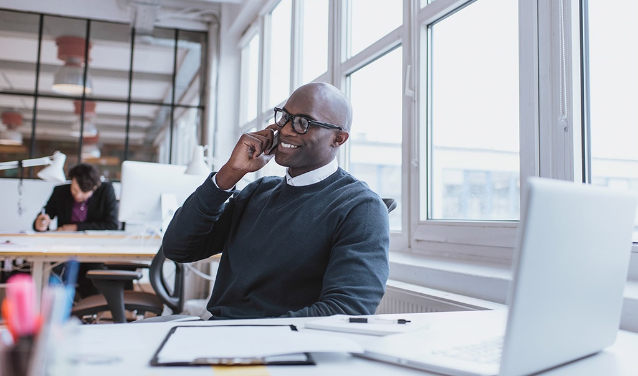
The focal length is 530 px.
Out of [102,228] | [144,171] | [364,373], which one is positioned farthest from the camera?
[102,228]

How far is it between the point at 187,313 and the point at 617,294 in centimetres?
365

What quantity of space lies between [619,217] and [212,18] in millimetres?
6301

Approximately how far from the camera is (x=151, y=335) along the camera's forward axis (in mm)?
881

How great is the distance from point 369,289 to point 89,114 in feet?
19.6

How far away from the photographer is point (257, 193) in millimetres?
1775

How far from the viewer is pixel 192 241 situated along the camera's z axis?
1.68 metres

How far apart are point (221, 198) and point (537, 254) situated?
1.08 metres

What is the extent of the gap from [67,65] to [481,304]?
6103 mm

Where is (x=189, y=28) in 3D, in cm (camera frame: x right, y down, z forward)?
(-162, -200, 665)

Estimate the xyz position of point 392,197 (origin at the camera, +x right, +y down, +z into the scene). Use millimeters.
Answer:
(414, 51, 3010)

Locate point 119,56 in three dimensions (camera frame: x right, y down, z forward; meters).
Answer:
(-2.43, -1.60, 6.50)

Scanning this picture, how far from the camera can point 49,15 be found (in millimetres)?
6223

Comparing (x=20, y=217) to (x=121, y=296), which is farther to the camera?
(x=20, y=217)

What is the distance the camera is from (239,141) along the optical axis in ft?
5.52

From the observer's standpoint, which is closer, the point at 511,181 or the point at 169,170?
the point at 511,181

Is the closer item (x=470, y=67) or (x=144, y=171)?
(x=470, y=67)

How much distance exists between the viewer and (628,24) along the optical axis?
1.58 m

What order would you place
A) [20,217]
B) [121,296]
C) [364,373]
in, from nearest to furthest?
[364,373] < [121,296] < [20,217]

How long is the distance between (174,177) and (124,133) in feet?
11.8

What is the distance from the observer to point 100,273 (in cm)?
237

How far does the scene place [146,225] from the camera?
3.58 meters

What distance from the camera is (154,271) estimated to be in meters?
2.65
